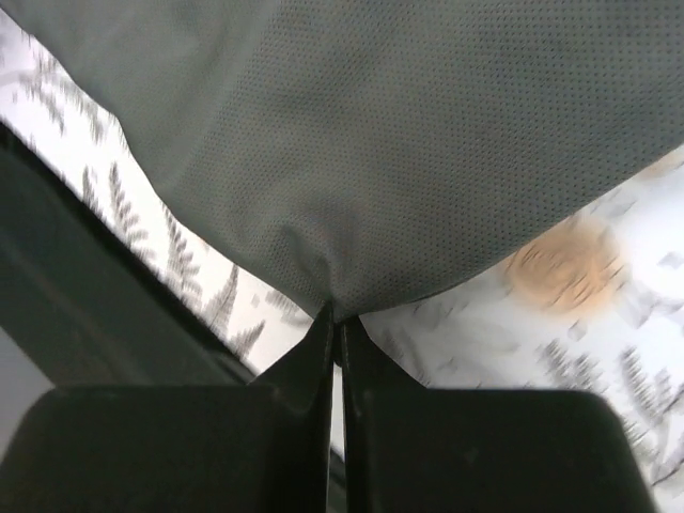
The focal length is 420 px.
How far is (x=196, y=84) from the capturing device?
0.136m

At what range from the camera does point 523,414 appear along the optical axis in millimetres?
32

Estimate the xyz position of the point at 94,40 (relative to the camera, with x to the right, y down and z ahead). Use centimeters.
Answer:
(-9.2, -8.2, 15.5)

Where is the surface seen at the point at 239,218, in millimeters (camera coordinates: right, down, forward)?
(-33, -14, 135)

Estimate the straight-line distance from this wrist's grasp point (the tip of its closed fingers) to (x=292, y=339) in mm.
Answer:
29

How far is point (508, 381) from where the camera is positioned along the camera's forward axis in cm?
13.4

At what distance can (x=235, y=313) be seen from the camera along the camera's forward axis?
17.7cm

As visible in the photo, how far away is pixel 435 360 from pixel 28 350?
0.262 metres

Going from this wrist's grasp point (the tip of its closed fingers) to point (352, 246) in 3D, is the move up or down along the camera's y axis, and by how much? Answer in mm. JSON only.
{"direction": "up", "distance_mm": 23}

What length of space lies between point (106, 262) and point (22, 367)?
0.136 meters

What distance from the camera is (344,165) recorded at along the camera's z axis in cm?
11.8

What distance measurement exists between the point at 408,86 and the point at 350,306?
6.3 centimetres

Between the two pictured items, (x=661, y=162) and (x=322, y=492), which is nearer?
(x=322, y=492)

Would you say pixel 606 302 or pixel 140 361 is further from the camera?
pixel 140 361

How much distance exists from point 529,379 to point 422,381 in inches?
1.38

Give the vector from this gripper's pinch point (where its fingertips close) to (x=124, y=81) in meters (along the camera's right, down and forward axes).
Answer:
(-0.079, -0.085, 0.004)

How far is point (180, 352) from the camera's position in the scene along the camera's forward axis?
20.0cm

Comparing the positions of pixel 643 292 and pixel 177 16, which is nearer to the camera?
pixel 643 292

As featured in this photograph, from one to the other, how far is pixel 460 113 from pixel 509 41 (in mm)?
18

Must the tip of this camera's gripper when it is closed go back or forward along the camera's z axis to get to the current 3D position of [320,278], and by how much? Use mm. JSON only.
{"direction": "back", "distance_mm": 20}

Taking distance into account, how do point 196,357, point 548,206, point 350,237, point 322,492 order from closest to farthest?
point 322,492 < point 548,206 < point 350,237 < point 196,357

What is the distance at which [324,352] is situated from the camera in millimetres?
100

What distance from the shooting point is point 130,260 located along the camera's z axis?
19.7 cm

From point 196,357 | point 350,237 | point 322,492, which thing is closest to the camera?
point 322,492

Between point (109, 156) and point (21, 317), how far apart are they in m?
0.146

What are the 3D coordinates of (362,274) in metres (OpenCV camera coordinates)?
(0.006, 0.004, 0.120)

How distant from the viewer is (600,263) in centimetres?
11.3
